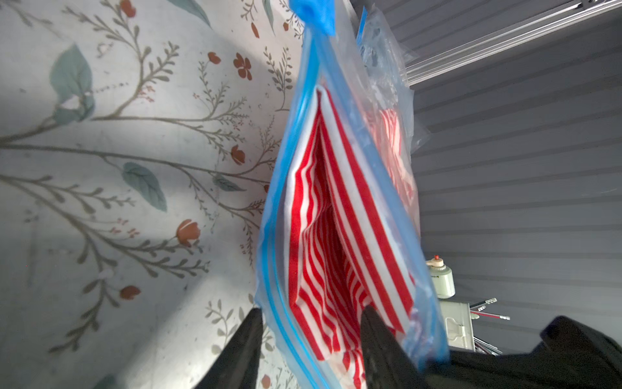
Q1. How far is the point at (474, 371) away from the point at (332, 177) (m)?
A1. 0.103 m

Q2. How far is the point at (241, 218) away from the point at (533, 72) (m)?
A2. 0.754 m

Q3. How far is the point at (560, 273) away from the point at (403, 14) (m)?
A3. 0.645 m

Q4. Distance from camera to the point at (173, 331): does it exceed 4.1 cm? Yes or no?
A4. Yes

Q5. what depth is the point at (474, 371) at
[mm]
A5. 97 mm

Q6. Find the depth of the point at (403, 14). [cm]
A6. 46.9 cm

